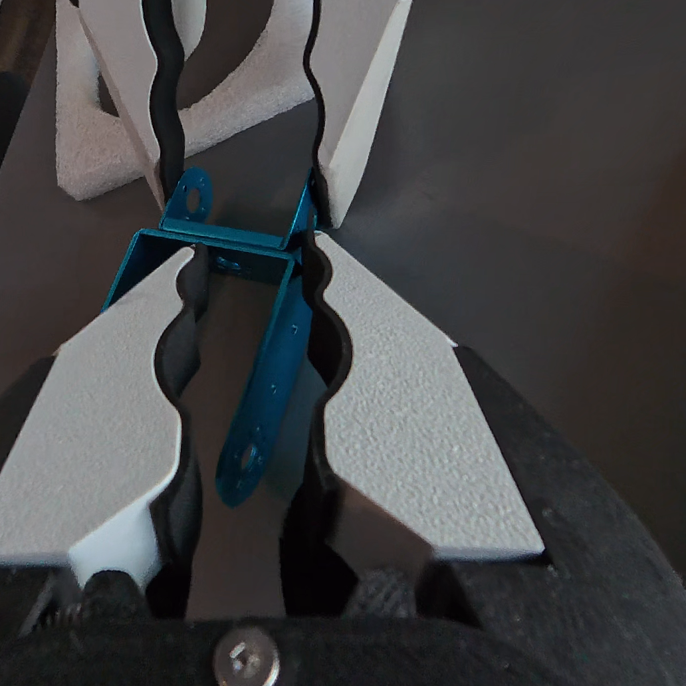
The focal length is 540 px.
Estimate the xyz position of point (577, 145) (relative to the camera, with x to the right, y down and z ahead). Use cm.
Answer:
(6.2, -5.4, 15.2)

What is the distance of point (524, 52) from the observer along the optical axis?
0.538 feet

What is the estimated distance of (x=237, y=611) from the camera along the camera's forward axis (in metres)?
0.14

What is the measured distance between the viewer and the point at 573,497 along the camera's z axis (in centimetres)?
7.8

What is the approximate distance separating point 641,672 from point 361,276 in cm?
7.5

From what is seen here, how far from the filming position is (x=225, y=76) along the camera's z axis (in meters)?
0.20

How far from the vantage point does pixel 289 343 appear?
145mm

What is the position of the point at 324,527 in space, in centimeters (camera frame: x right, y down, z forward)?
(-0.3, 2.5, 7.8)

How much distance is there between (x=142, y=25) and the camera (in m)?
0.12

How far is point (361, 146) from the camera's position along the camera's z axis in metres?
0.14

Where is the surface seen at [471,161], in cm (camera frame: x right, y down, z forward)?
(3.6, -5.4, 15.9)

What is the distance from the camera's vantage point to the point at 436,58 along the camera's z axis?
172mm

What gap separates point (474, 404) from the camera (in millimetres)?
89

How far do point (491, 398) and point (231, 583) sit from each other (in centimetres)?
9.3
